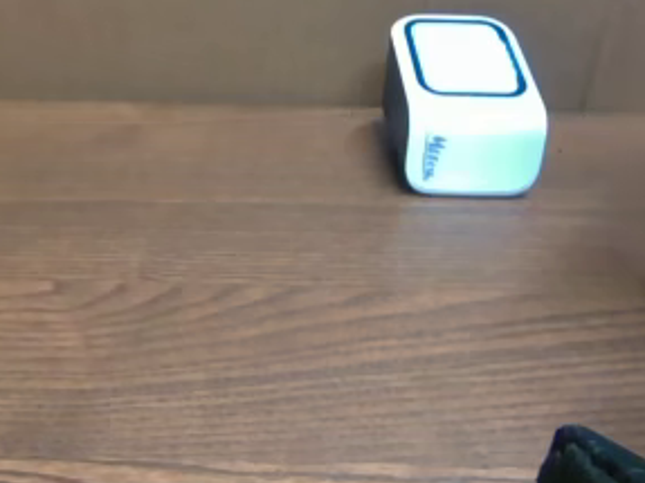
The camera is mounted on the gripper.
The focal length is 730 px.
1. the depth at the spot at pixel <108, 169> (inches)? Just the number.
19.8
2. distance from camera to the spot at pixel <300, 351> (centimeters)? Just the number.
36.9
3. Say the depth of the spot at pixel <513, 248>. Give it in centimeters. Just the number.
47.3
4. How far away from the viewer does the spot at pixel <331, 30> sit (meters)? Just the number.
0.611
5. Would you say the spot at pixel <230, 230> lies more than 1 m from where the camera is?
nope
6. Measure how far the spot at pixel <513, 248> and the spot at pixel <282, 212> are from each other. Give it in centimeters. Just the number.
14.2
